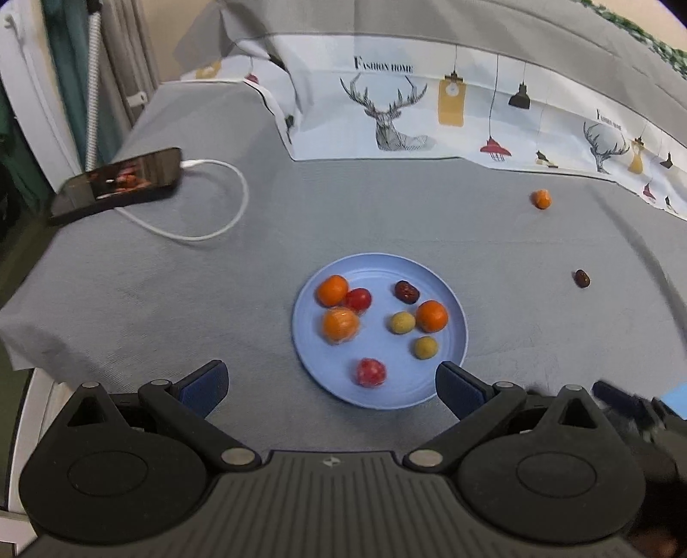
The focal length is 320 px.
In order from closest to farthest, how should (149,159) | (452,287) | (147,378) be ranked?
(147,378) < (149,159) < (452,287)

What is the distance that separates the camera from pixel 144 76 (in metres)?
0.655

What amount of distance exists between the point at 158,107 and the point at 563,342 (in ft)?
2.275

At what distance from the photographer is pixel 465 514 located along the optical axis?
0.139 ft

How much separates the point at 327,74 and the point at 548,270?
54.8 centimetres

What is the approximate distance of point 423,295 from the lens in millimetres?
385

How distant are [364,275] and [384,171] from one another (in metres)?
0.248

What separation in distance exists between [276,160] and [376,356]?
1.133ft

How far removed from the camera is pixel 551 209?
50.5 cm

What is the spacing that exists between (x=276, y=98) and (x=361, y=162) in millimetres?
198

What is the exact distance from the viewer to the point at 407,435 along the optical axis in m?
0.297

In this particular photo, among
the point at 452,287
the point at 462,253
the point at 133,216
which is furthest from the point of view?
the point at 462,253

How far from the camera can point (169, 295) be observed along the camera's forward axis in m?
0.247

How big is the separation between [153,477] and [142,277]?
23.1cm

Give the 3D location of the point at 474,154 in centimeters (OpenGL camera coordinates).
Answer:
(29.7, 28.0, -59.0)

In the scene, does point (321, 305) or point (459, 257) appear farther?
point (459, 257)

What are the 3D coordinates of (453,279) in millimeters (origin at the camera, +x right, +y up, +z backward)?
(161, 10, -413)

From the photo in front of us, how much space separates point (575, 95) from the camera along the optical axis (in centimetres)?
49.1

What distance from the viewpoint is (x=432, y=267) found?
16.73 inches

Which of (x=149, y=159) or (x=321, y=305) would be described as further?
(x=321, y=305)

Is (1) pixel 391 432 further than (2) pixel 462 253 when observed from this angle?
No

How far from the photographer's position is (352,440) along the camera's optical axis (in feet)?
0.957

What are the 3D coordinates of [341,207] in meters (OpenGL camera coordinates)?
(0.010, 0.123, -0.488)
